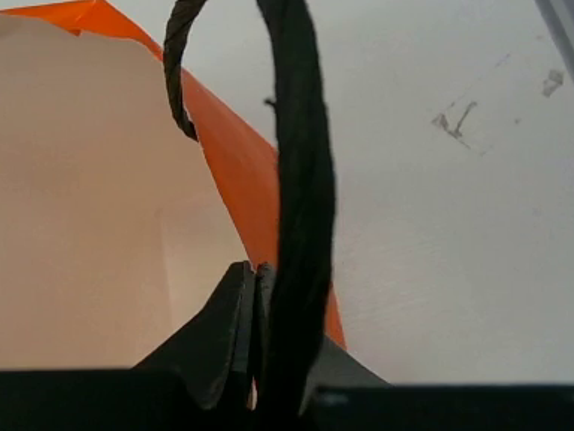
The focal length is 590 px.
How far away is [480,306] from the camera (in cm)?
41.0

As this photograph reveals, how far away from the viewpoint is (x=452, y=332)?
1.334 feet

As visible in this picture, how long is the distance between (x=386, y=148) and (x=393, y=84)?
2.08 inches

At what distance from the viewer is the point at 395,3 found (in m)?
0.470

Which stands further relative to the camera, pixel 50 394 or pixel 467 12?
pixel 467 12

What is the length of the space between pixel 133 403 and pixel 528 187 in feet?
1.419

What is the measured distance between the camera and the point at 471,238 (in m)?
0.421

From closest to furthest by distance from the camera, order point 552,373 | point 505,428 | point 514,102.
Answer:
point 505,428 < point 552,373 < point 514,102

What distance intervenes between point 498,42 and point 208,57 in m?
0.227

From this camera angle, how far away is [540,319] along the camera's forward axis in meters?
0.404

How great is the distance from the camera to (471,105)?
444 millimetres

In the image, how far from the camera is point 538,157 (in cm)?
43.1

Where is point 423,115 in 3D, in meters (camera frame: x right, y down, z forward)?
(0.102, -0.075, 0.445)

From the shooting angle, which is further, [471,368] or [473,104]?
[473,104]

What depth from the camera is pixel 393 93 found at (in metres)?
0.452

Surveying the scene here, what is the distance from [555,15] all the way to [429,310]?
255mm

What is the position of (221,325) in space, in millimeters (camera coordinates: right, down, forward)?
(-11, 19, 102)

